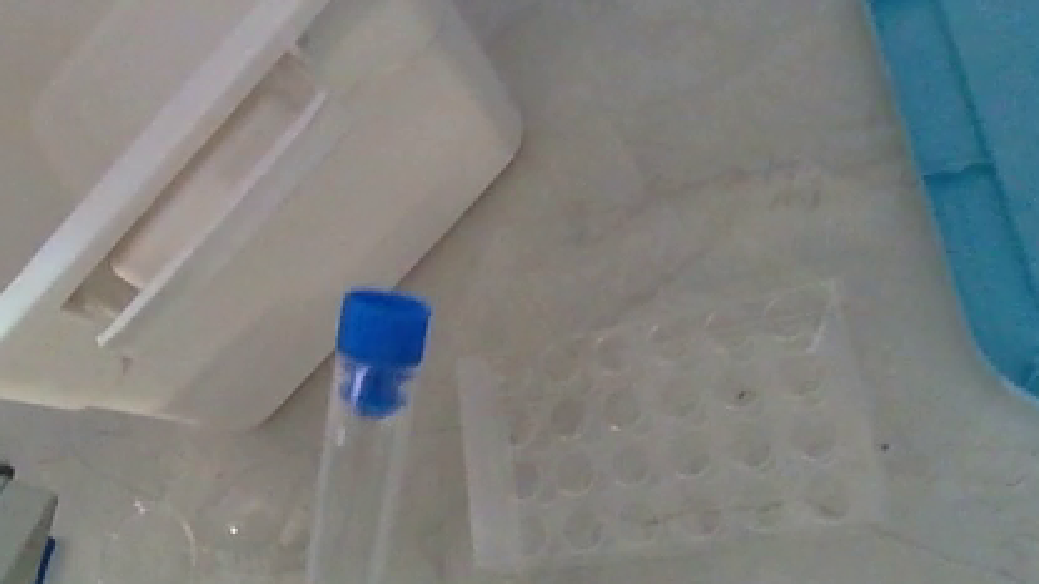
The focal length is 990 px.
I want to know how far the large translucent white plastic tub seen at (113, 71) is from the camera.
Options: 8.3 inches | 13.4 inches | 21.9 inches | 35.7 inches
21.9 inches
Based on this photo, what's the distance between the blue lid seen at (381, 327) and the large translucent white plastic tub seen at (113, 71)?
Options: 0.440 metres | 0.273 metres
0.440 metres
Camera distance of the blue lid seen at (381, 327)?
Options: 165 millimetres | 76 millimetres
165 millimetres
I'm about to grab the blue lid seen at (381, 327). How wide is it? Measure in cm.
1.4 centimetres
